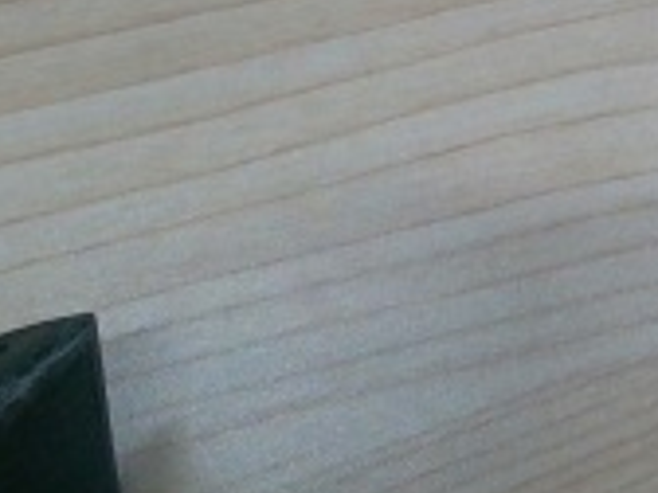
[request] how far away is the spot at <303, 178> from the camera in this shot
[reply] 5.6in
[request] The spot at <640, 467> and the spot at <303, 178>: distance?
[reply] 2.8in
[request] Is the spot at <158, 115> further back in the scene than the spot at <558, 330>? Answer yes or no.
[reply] yes
